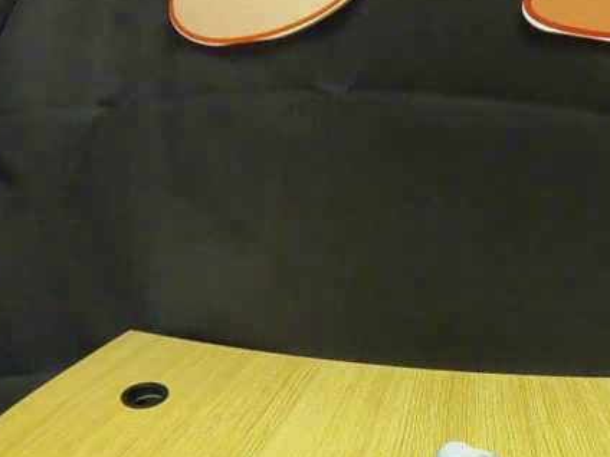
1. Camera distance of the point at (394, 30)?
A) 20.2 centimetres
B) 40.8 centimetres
B
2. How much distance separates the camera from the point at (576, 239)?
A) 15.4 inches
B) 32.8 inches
A
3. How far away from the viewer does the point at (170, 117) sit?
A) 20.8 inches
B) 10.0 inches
A
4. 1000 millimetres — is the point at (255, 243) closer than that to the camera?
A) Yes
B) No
A
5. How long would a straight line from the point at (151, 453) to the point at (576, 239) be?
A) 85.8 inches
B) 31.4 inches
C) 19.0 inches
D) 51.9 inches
C
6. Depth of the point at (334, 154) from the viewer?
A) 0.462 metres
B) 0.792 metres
A
